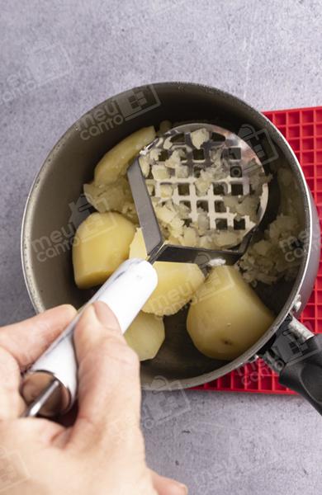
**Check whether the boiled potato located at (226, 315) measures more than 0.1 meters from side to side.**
no

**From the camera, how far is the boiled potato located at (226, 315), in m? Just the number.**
0.57

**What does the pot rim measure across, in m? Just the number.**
0.18

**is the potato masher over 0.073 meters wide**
yes

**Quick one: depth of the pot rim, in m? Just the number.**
0.52

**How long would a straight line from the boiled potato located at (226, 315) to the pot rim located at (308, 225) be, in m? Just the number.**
0.09

